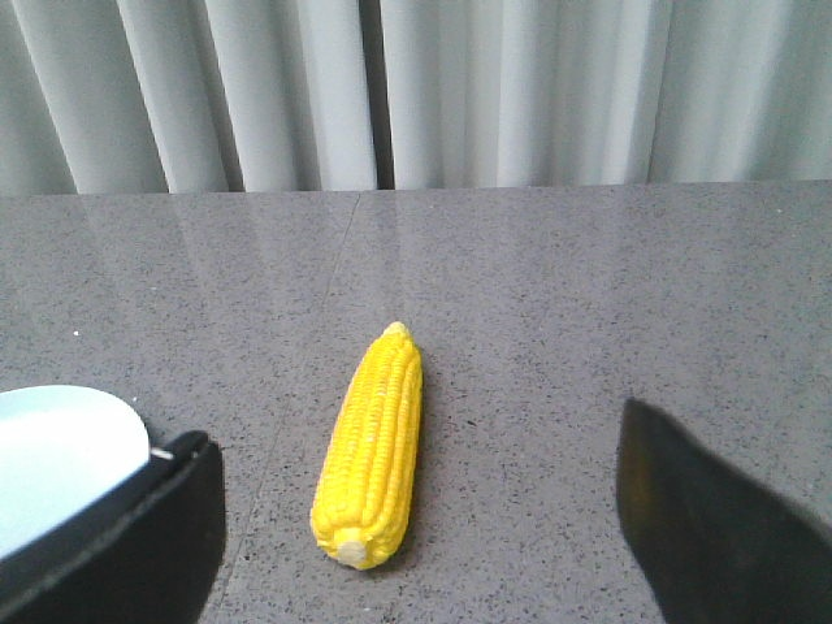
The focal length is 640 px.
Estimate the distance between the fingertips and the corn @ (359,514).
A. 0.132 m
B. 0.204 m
B.
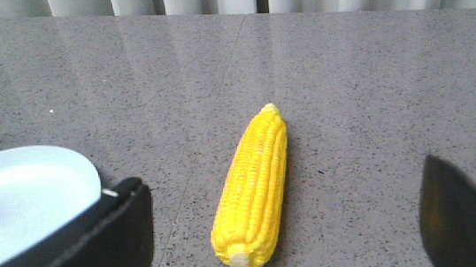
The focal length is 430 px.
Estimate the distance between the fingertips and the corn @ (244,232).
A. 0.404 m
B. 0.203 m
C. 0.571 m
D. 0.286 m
B.
